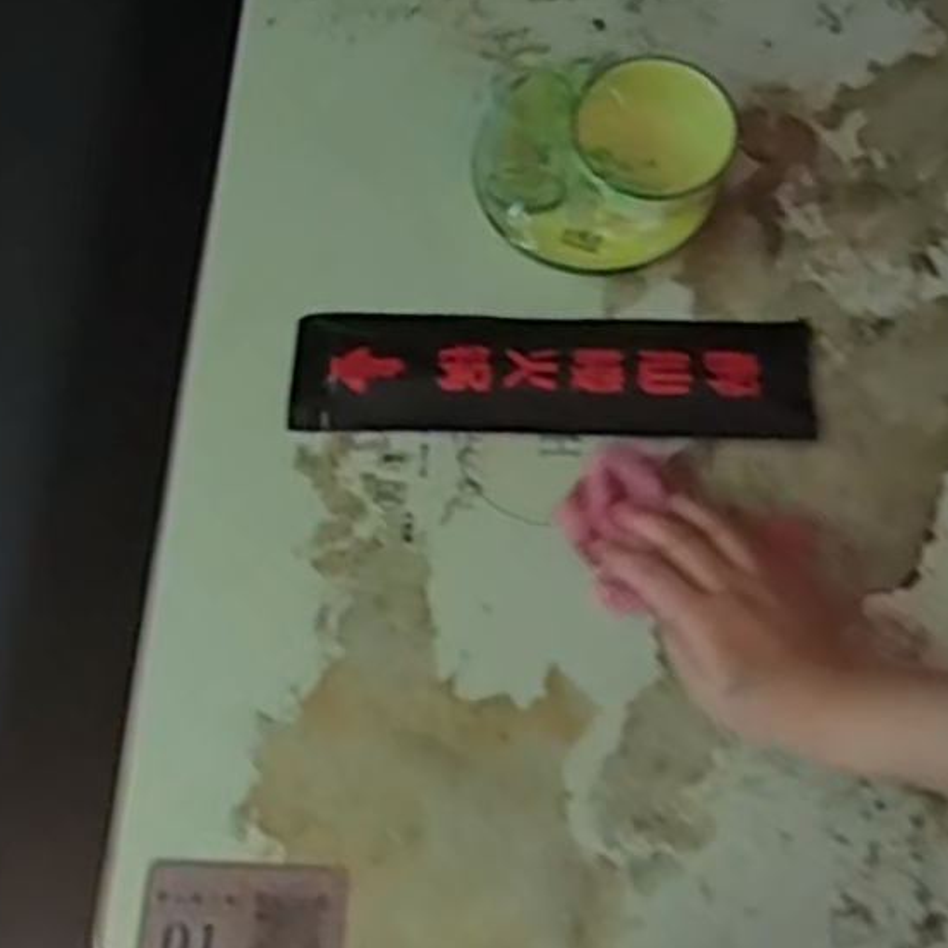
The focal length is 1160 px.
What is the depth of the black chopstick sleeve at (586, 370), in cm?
66.4
